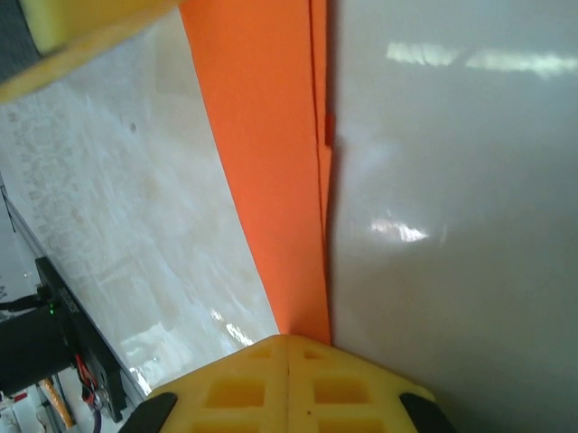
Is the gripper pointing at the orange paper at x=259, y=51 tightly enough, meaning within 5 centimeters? No.
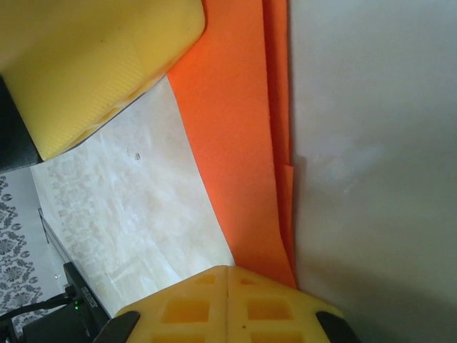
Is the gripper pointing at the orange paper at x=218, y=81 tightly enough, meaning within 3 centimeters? No.
